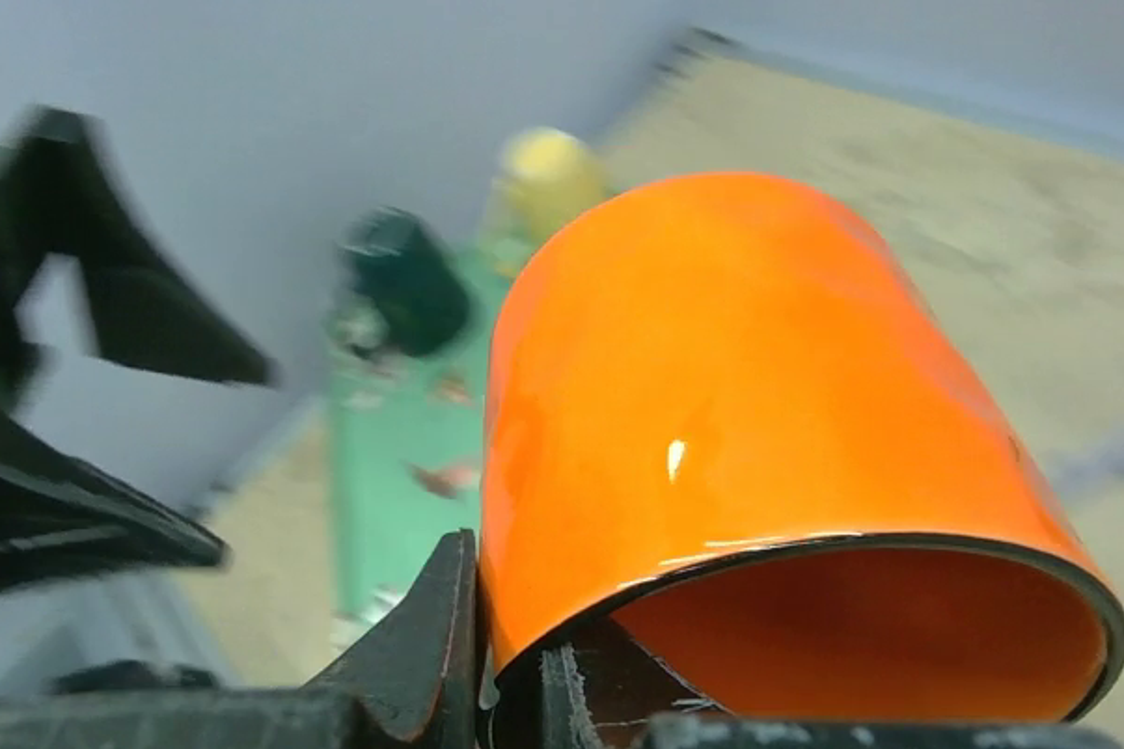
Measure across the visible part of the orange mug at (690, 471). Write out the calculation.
Physical span ≈ 7.5 cm
Edge pixels: (484, 499), (1009, 429)
Apparent span = √((1009 - 484)² + (499 - 429)²) = 530 px
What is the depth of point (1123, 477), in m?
0.449
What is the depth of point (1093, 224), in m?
0.531
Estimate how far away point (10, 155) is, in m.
0.265
